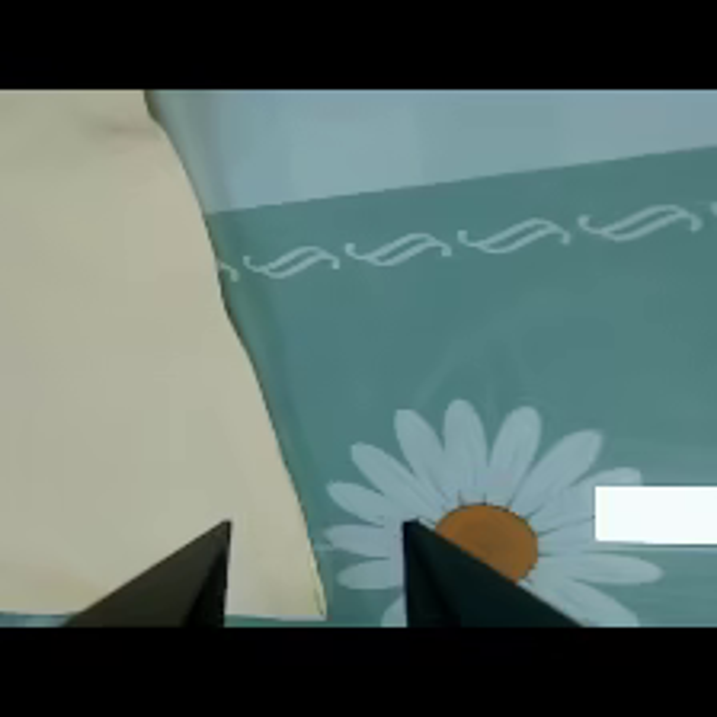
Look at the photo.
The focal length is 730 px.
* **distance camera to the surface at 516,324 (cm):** 24.0
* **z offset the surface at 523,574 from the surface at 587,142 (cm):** 6.6
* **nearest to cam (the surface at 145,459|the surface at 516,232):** surface at 516,232
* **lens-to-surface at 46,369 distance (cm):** 28.6
